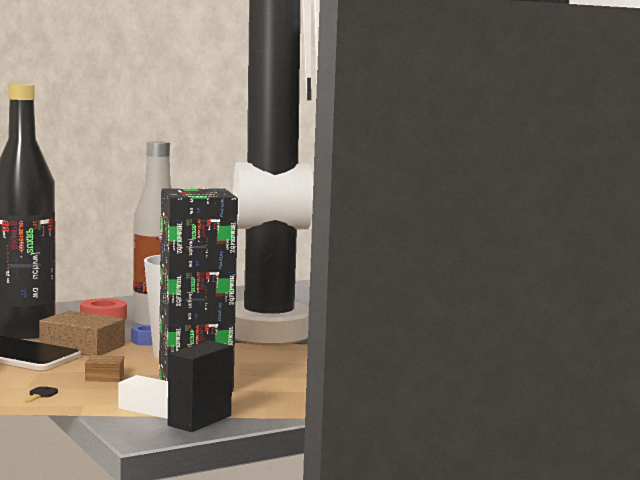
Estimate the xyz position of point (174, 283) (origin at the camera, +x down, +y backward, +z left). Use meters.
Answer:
(0.044, -1.163, 0.148)

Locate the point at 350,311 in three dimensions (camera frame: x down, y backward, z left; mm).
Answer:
(42, -680, -18)

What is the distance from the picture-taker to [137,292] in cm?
146.2

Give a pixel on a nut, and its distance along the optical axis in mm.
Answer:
[141,335], 1362 mm

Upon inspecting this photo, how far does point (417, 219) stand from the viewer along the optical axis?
0.694 meters

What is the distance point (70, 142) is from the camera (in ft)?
14.674

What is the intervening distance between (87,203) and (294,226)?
3196mm

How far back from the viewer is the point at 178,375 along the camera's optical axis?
1074 mm

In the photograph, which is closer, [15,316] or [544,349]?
[544,349]

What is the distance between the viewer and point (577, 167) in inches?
29.69

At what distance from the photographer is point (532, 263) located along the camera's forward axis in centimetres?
74.8

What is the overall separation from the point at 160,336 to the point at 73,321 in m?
0.156

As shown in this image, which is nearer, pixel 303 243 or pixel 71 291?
pixel 303 243

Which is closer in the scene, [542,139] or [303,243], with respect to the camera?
[542,139]

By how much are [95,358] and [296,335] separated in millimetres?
266

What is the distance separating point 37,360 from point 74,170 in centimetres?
331.0

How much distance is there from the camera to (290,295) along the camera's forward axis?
140.8cm

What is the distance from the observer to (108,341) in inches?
52.27

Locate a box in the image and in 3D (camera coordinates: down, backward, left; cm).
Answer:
(197,270), at (3.1, -116.7, 12.5)
